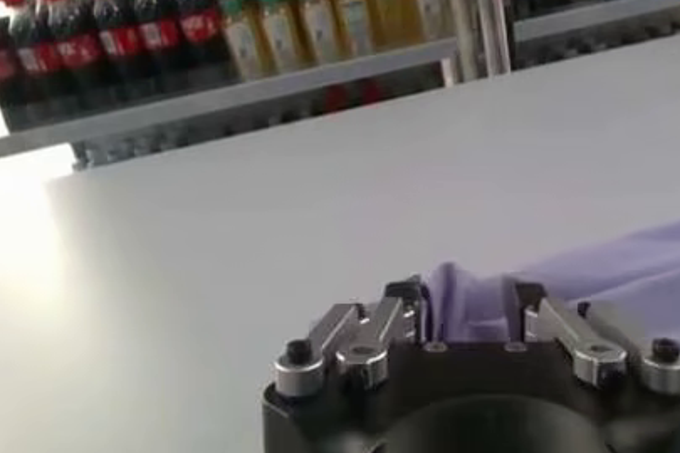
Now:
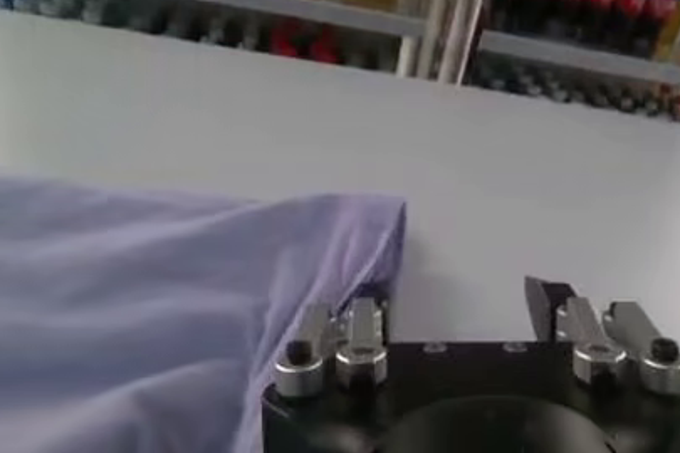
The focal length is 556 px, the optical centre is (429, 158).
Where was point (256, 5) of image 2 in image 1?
[300, 87]
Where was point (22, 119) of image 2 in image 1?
[158, 248]
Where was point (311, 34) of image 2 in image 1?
[358, 92]
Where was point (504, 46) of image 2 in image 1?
[538, 29]
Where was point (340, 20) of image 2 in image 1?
[380, 69]
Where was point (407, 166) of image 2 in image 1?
[499, 163]
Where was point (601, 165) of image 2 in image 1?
out of view
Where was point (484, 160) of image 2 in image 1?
[568, 130]
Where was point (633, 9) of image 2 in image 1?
out of view
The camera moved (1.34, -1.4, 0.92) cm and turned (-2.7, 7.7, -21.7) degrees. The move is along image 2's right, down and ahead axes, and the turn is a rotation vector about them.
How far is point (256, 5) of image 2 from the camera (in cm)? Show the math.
Match in image 1: (300, 87)
Lens distortion: small
Without the rotation = (300, 87) rotated by (2.7, -7.7, 21.7) degrees = (261, -2)
Disparity in y = -2 - 5 = -7 px, too small to triangulate
Depth: about 100.4 cm
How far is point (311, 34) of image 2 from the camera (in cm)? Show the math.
Match in image 1: (358, 92)
Lens distortion: small
Without the rotation = (358, 92) rotated by (2.7, -7.7, 21.7) degrees = (317, 27)
Disparity in y = 27 - 34 = -7 px, too small to triangulate
Depth: about 122.7 cm
